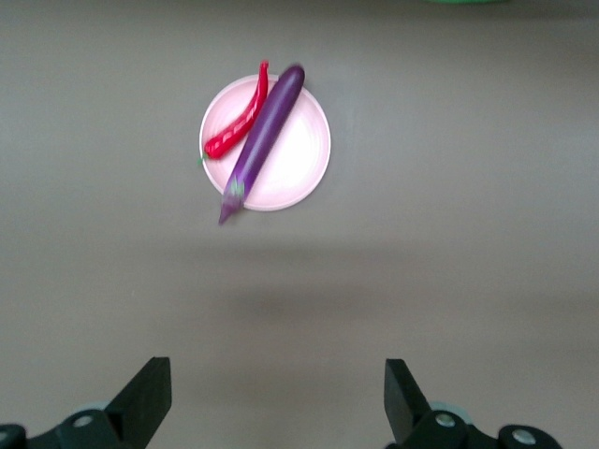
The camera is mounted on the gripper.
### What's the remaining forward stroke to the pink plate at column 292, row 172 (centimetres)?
41.6

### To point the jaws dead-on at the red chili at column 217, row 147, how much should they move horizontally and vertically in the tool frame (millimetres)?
117 to the left / 150 up

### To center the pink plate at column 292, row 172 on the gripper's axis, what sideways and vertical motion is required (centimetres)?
0.6 to the left / 11.4 up

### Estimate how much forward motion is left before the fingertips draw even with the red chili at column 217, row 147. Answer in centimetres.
39.3

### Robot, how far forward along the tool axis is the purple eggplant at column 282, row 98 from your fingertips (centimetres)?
37.5

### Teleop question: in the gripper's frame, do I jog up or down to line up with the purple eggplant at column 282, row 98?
up

